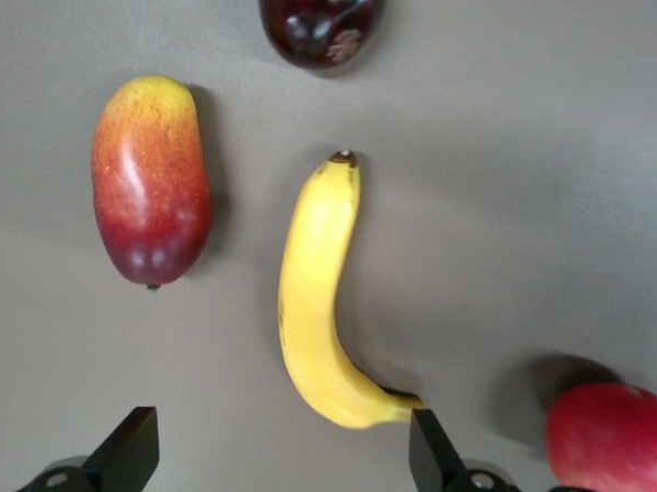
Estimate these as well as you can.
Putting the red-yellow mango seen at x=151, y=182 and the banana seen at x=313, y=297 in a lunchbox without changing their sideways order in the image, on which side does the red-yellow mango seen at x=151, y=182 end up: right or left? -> Left.
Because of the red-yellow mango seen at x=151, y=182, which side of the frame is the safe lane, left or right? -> Right.
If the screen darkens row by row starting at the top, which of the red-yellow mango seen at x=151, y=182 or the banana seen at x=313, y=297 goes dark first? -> The red-yellow mango.
